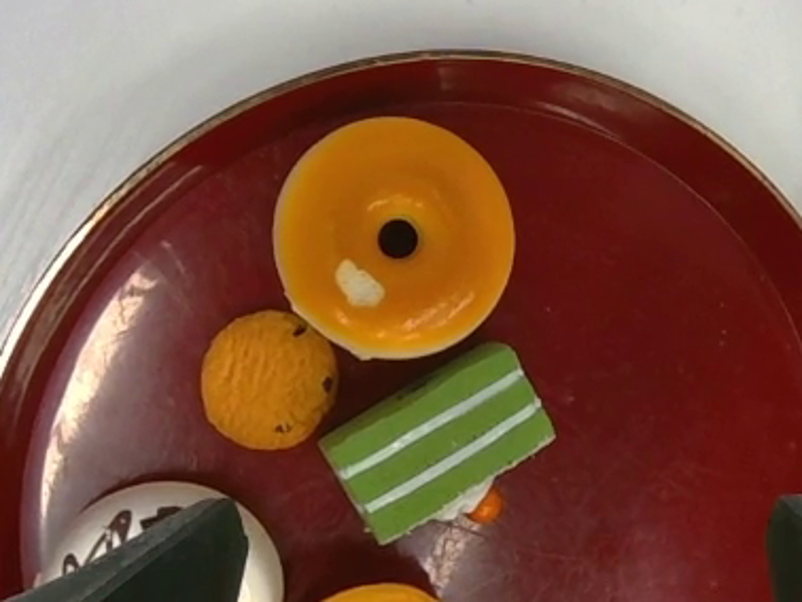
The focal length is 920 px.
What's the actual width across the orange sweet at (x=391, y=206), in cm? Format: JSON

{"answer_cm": 6.9}

